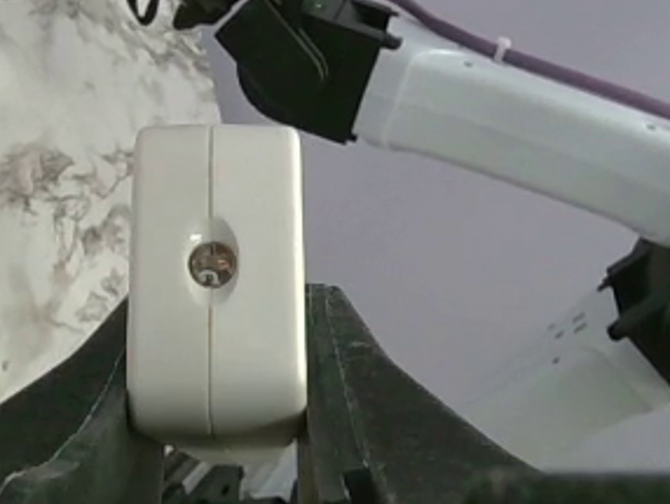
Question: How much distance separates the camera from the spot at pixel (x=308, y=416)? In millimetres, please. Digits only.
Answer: 100

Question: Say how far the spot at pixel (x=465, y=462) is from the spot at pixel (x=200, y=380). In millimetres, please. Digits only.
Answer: 31

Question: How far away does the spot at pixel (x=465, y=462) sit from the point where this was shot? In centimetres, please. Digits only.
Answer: 8.2

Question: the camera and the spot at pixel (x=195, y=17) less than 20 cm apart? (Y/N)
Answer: N

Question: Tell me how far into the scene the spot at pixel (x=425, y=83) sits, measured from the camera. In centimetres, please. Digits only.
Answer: 43.8

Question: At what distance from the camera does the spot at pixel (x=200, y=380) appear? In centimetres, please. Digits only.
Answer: 9.9

